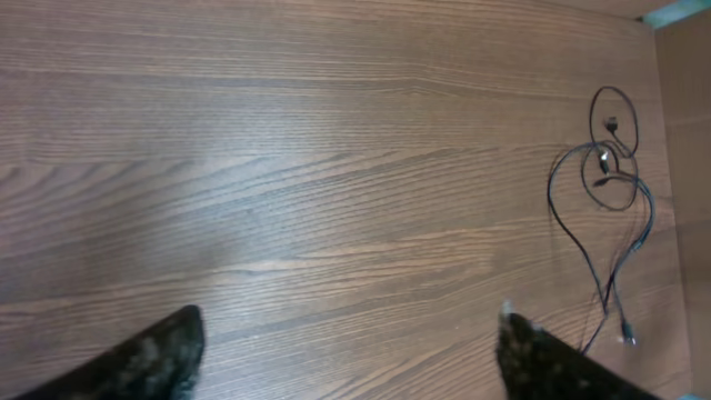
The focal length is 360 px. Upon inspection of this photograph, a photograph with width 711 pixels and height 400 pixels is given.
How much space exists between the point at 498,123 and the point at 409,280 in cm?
29.3

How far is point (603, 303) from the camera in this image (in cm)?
66.9

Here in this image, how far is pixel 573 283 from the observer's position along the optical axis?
636mm

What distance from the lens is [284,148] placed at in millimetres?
433

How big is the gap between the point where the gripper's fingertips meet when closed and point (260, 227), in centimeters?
33.9

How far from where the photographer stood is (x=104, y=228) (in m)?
0.35

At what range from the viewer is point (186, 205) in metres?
0.39

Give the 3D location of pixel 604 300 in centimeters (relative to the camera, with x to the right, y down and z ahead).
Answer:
(46.5, 18.8, 67.1)

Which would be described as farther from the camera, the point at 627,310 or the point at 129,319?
the point at 627,310

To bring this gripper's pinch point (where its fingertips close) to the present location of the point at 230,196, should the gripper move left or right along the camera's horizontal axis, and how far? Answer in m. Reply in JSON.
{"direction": "left", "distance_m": 0.140}

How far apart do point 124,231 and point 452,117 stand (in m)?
0.45

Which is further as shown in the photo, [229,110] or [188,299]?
[229,110]

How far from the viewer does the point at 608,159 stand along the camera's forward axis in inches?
27.41

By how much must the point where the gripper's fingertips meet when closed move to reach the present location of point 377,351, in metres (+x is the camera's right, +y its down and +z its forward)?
(0.028, 0.163, 0.374)

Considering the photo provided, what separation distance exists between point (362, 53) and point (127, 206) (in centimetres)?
33.6

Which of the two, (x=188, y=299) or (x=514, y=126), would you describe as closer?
(x=188, y=299)

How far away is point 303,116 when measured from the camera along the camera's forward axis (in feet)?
1.46

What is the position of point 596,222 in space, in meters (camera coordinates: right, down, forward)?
(0.449, 0.042, 0.672)

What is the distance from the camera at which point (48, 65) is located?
1.119 feet

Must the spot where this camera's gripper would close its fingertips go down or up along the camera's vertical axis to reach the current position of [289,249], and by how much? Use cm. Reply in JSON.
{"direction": "down", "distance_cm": 2.4}

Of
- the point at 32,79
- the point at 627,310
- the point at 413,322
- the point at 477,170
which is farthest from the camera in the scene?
the point at 627,310

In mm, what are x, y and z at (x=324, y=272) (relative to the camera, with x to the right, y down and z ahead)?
(-39, 89, 446)

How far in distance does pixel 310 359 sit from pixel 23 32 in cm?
44.2

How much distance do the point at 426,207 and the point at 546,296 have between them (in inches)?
11.16

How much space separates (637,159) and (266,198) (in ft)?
2.49

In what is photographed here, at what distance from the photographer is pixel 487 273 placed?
554mm

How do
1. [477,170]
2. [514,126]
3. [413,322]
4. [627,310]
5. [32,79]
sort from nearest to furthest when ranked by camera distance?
[32,79] → [413,322] → [477,170] → [514,126] → [627,310]
